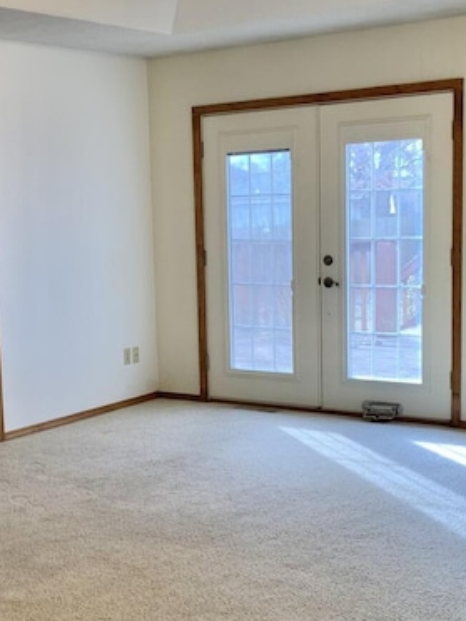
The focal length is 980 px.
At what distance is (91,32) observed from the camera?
226 inches

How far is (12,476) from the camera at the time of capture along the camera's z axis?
201 inches

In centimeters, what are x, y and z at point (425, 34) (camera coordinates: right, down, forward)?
(111, -161, 591)

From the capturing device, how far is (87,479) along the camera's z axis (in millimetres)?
5028

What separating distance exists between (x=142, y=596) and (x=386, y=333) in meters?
3.12

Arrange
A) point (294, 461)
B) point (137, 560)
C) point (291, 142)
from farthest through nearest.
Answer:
point (291, 142) → point (294, 461) → point (137, 560)

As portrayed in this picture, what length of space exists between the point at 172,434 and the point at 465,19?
2945mm

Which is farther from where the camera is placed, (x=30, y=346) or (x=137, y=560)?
(x=30, y=346)

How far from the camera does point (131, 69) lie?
6.83m

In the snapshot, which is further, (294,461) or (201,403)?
(201,403)

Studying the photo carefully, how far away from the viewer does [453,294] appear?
5.94 m

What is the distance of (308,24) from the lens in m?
5.82

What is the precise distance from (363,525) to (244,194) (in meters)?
2.99

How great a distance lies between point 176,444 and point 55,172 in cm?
193

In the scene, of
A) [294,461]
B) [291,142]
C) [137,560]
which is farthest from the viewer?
[291,142]

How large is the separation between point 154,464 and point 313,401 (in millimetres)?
1582

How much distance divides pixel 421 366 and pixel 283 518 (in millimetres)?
2061

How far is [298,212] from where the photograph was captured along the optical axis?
641 cm

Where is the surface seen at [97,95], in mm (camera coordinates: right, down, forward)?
(-912, -1435, 6567)

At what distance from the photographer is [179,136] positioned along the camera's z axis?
6904mm

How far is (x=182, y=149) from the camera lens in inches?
272

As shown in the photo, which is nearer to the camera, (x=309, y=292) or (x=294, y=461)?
(x=294, y=461)

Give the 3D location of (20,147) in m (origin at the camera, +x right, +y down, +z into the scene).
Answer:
(-1.32, -1.01, 6.01)
